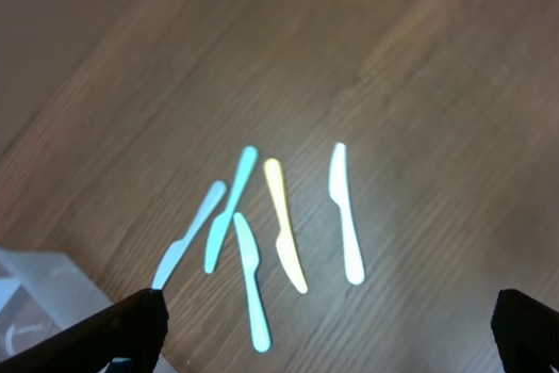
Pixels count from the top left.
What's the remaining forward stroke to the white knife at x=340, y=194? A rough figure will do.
32cm.

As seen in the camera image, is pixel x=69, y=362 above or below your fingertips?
Below.

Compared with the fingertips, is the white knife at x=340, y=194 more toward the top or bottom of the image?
Top.

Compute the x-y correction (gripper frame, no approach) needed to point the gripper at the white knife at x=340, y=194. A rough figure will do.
Right 2cm; down 12cm.

